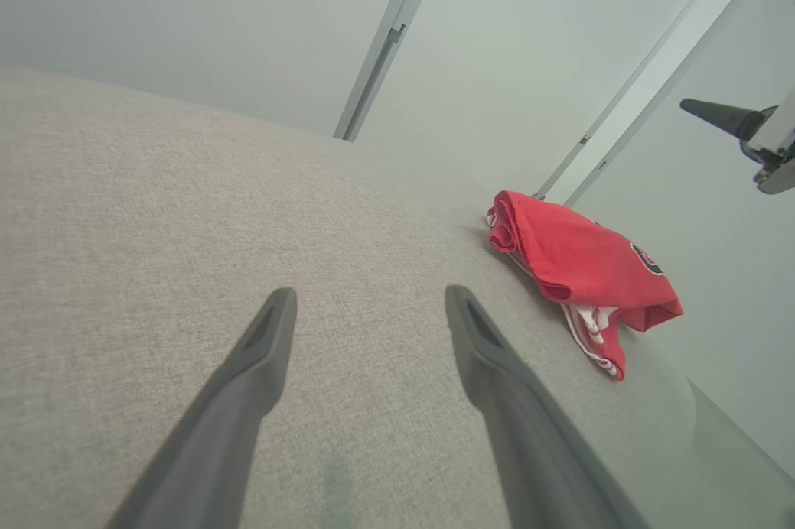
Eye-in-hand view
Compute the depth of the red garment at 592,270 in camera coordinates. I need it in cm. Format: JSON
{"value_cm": 35}
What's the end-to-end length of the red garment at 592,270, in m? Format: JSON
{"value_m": 0.21}
